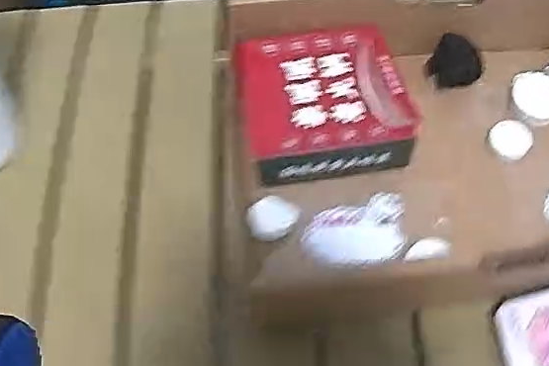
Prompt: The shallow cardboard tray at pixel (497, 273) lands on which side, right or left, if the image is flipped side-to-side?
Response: left

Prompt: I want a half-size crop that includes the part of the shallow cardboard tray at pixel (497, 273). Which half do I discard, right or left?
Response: left

